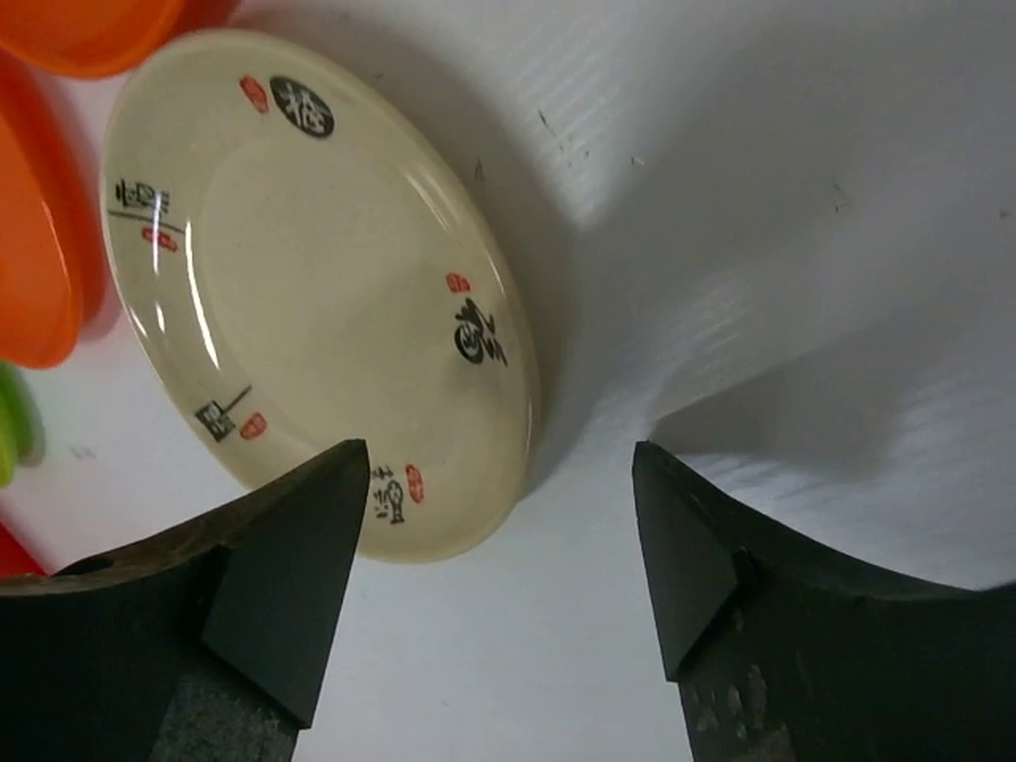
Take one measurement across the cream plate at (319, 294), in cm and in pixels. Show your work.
Physical span ~ 14.9 cm
Edge pixels: (178, 42), (461, 551)
Apparent span = sqrt((461 - 178)**2 + (551 - 42)**2) = 582 px
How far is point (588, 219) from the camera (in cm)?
13.3
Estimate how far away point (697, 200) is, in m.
0.121
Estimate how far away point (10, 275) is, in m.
0.253
